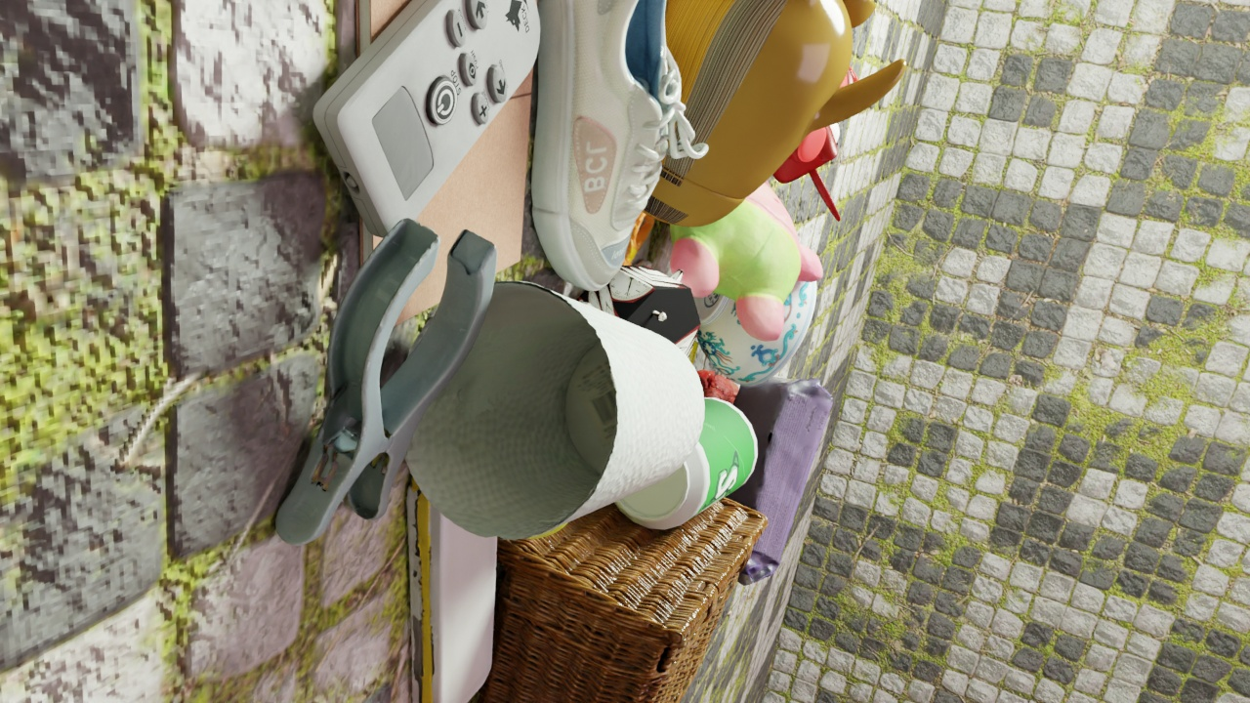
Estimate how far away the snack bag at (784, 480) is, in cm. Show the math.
Opposite edges: (769, 379), (759, 581)
True span ≈ 19.6 cm
Apparent span = √((769 − 759)² + (581 − 379)²) = 202 px
Focal length ≈ 900 px
Depth = focal length × true span / apparent span = 900 × 19.6 / 202 = 87.3 cm
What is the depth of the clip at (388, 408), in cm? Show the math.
Opposite edges: (464, 231), (310, 542)
True span ≈ 15.9 cm
Apparent span = √((464 − 310)² + (542 − 231)²) = 347 px
Depth = focal length × true span / apparent span = 900 × 15.9 / 347 = 41.2 cm
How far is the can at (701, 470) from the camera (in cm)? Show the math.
Opposite edges: (744, 413), (646, 528)
True span ≈ 12.4 cm
Apparent span = √((744 − 646)² + (528 − 413)²) = 151 px
Depth = focal length × true span / apparent span = 900 × 12.4 / 151 = 73.9 cm
